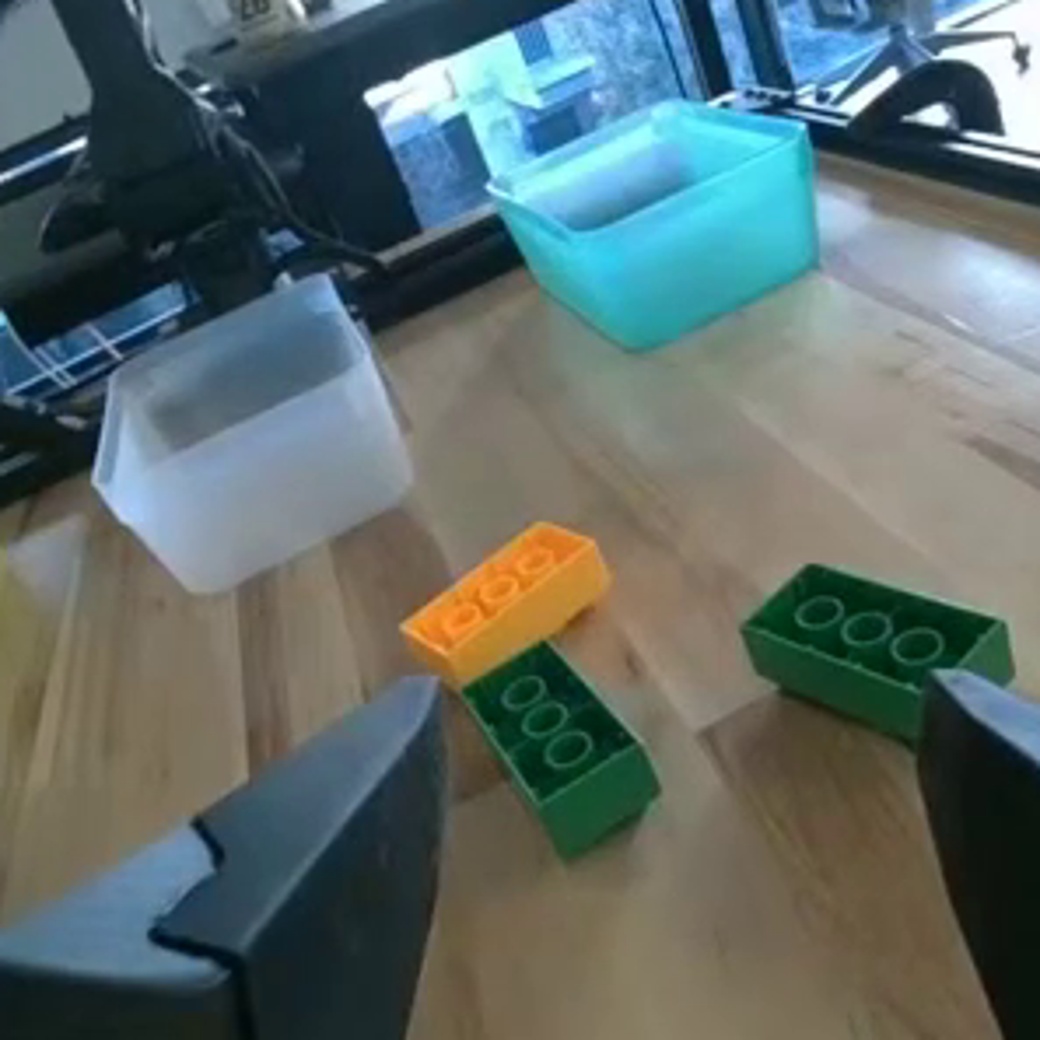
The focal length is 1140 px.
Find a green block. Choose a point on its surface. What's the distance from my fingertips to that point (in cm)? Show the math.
Where the fingertips would meet: pixel (696, 720), depth ≈ 10.9 cm
Green block: pixel (852, 639), depth ≈ 30.1 cm
Ahead = object depth − fingertip depth = 30.1 − 10.9 = 19.2 cm
Right of the fingertips ≈ 6.0 cm
Down from the fingertips ≈ 1.1 cm
Total distance = √(ahead² + right² + down²) = √(19.2² + 6.0² + 1.1²) = 20.1 cm
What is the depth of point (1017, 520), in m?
0.35
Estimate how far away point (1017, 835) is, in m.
0.09
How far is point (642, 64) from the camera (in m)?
2.98
